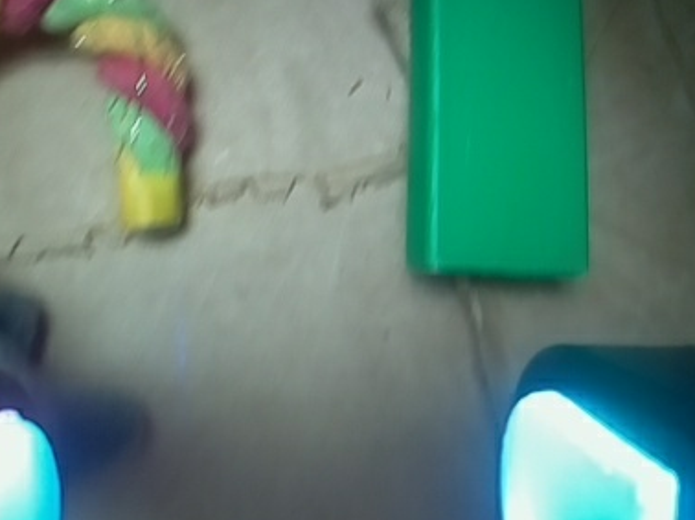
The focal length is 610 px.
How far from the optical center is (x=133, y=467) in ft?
0.402

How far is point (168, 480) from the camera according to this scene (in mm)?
123

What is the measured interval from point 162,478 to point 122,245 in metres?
0.049

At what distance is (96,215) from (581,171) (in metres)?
0.095

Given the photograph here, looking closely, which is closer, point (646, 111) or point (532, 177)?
point (532, 177)

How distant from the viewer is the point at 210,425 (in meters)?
0.124

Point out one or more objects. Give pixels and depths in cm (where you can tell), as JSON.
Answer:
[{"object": "red-yellow-green rope cane", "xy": [56, 22]}, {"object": "green block", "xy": [499, 107], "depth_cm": 10.9}]

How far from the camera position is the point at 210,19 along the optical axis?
0.415 ft

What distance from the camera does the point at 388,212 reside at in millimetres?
128

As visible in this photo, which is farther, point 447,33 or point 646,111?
point 646,111

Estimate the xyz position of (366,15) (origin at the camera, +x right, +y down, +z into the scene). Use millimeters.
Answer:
(5, -52, 128)

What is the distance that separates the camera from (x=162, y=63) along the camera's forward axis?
113 millimetres

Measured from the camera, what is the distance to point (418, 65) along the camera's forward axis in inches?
4.47

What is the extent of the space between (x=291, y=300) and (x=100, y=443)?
0.163ft

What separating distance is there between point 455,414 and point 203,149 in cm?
7.4

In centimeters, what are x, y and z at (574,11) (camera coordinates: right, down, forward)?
(4.2, -4.5, 11.2)

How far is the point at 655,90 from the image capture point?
0.129 metres
